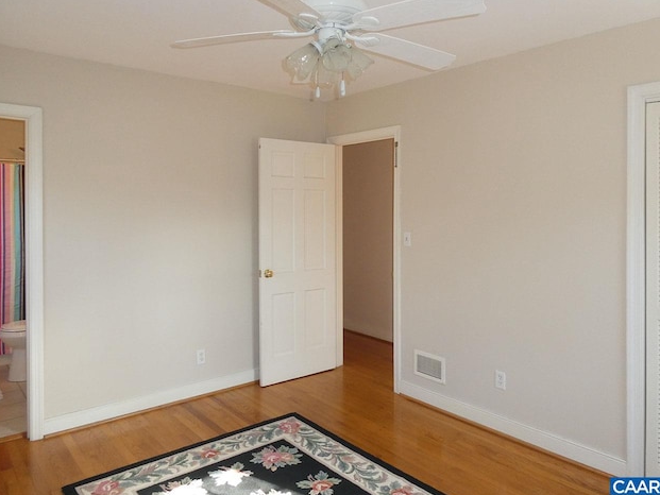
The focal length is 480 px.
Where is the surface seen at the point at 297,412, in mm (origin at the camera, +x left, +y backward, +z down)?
(243, -3538, 1220)

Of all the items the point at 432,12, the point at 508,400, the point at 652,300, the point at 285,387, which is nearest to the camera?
the point at 432,12

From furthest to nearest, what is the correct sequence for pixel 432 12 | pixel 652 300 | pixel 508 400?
pixel 508 400 > pixel 652 300 > pixel 432 12

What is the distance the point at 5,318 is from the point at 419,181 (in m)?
4.21

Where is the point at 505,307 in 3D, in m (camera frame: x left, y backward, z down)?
(-1.16, -3.18, 0.40)

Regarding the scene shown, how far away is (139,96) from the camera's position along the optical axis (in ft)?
11.4

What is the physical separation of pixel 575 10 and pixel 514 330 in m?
1.87

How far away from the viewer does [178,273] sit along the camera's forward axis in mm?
3715

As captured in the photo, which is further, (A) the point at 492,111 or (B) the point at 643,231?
(A) the point at 492,111

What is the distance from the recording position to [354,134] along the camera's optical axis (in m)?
4.23

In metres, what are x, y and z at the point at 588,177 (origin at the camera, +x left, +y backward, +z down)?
(-1.47, -2.75, -0.40)

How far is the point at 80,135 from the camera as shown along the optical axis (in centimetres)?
323

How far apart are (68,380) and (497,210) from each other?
3.11 metres

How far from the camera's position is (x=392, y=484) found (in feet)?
8.42

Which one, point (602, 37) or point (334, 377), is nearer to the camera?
point (602, 37)

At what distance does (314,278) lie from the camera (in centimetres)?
434

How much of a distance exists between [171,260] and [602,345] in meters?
2.95

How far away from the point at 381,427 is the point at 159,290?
1906 millimetres

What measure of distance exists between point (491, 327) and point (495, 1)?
6.54 ft

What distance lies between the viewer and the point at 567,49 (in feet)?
9.25

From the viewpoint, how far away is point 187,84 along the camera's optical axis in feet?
12.2

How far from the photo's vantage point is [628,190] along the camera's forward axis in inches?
101

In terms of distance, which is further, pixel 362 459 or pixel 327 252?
pixel 327 252
